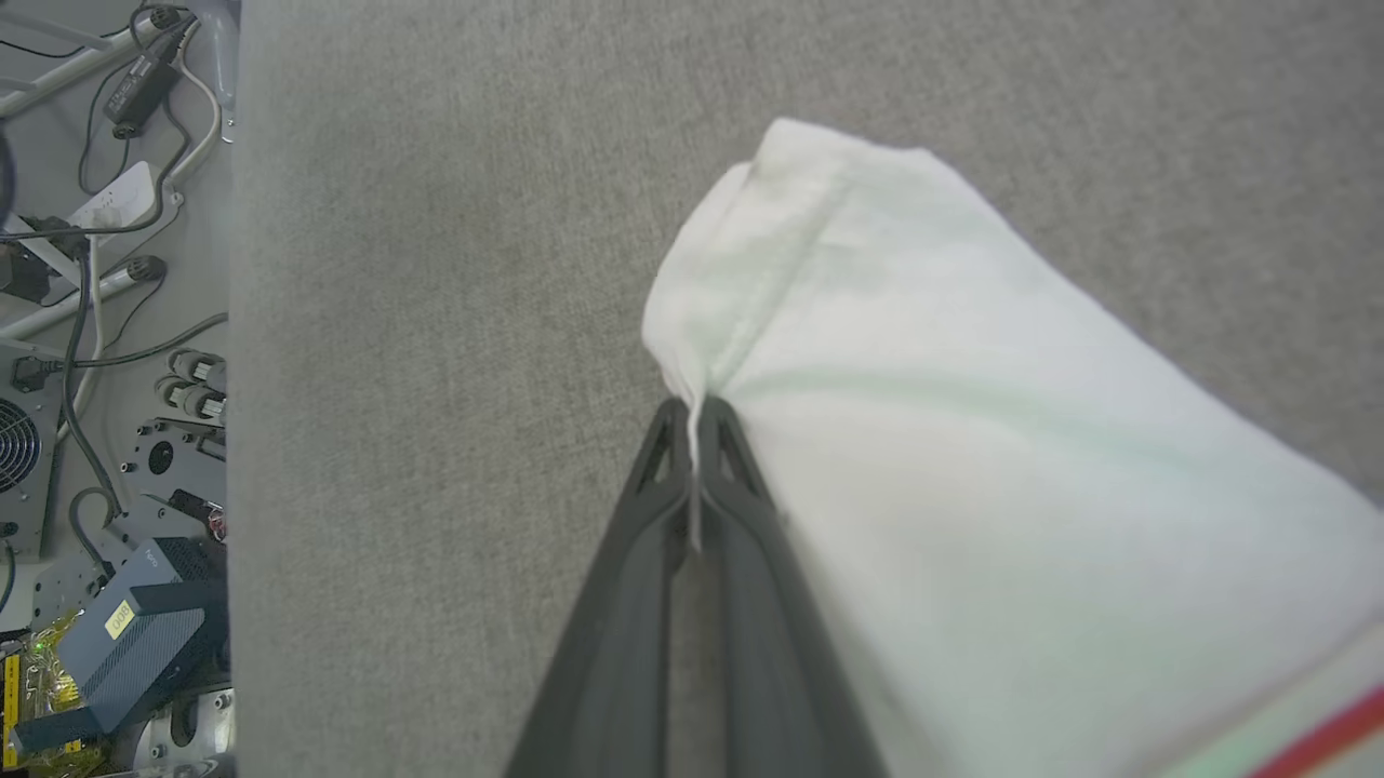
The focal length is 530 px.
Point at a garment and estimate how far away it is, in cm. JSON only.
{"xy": [1093, 565], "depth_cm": 8.2}
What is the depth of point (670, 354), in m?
0.103
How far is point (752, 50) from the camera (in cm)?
11.4
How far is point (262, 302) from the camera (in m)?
0.144
